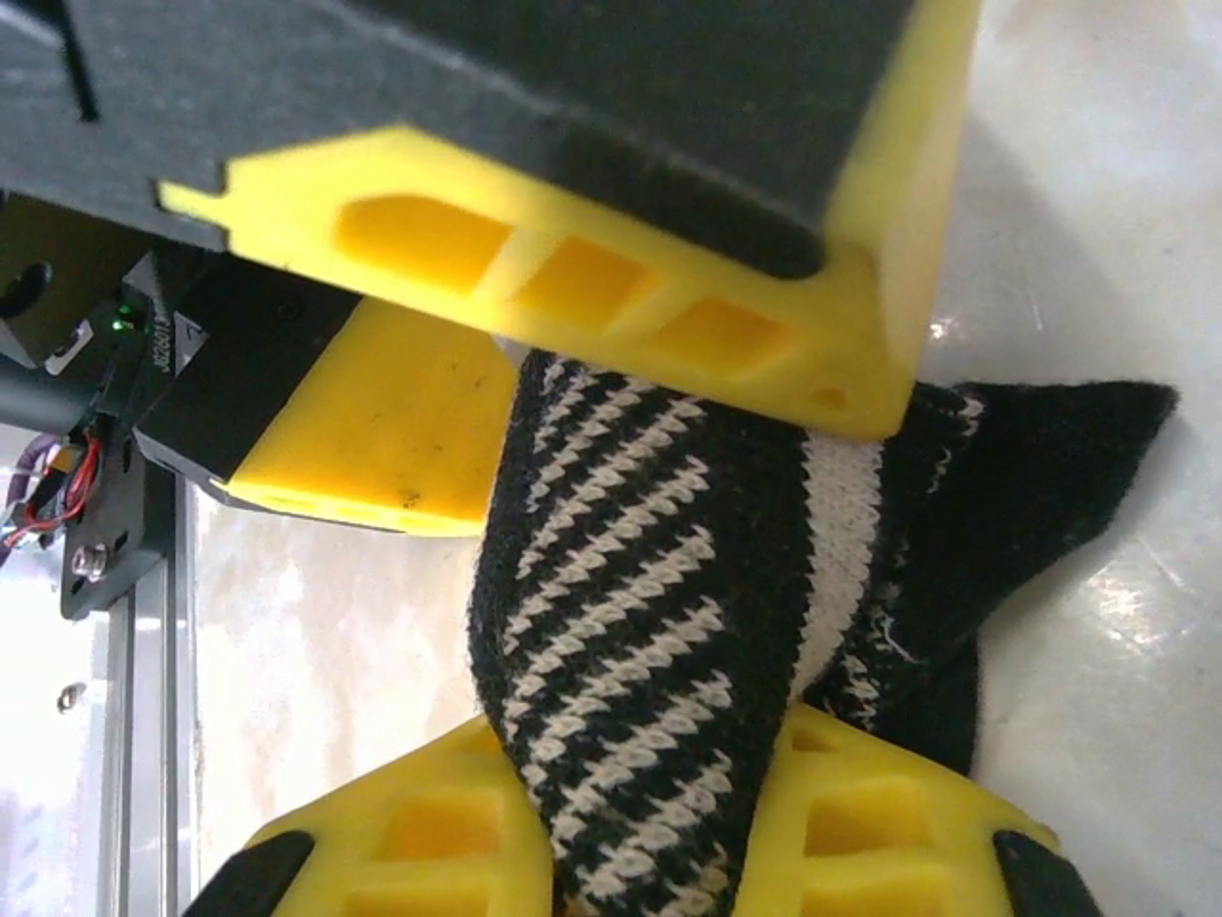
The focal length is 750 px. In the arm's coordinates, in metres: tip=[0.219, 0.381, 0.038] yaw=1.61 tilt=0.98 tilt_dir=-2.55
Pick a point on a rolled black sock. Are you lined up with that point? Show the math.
Rolled black sock: at (669, 575)
Where the gripper would land, going straight down: (733, 745)
Error right in the image ~ 0.024 m (measured parallel to the ground, though from here the point appears left of the landing spot)
Error up in the image ~ 0.016 m
Image right, in the arm's axes = (cos(yaw), sin(yaw)) = (cos(1.61), sin(1.61)) = (-0.039, 0.999)
Image up, in the arm's axes = (-sin(yaw), cos(yaw)) = (-0.999, -0.039)
Move = error right * image right + error up * image up = 0.024 * (-0.039, 0.999) + 0.016 * (-0.999, -0.039) = (-0.017, 0.023) m
Goal = tip + move = (0.219, 0.381) + (-0.017, 0.023) = (0.202, 0.404) m
Length of the move = sqrt((-0.017)**2 + 0.023**2) = 0.029 m
Lined up (within 0.02 m)? 0.029 >= 0.02, so no
